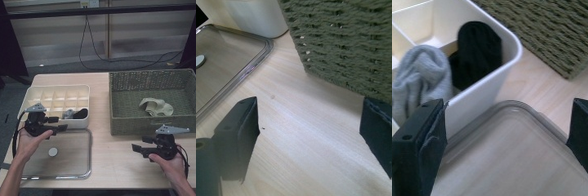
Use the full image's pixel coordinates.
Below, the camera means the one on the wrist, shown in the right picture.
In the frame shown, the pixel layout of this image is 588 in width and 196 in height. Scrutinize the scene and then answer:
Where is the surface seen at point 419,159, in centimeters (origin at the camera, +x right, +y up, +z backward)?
(-2.1, -1.9, -6.7)

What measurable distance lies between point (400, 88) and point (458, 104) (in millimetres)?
40

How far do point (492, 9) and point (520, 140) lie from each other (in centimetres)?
19.4

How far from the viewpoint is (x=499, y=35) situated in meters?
0.20

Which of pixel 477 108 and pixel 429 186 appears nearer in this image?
pixel 429 186

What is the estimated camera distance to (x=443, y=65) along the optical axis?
0.15 metres

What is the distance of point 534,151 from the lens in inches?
8.56

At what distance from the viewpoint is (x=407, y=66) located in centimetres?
15.9

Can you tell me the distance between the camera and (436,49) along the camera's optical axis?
0.530ft

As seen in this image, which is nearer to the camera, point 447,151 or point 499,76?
point 499,76

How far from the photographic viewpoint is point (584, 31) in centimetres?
24.2

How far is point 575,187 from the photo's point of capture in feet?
0.67

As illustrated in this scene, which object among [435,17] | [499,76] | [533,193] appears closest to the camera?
[499,76]

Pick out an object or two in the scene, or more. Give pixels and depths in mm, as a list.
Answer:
- grey sock (417, 78): 154 mm
- black sock (477, 51): 173 mm

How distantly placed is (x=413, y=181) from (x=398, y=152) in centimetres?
1.0

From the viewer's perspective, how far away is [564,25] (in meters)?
0.26

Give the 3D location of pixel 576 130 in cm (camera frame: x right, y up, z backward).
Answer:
(3.6, -1.3, -9.2)

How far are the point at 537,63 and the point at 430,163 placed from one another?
0.24 m
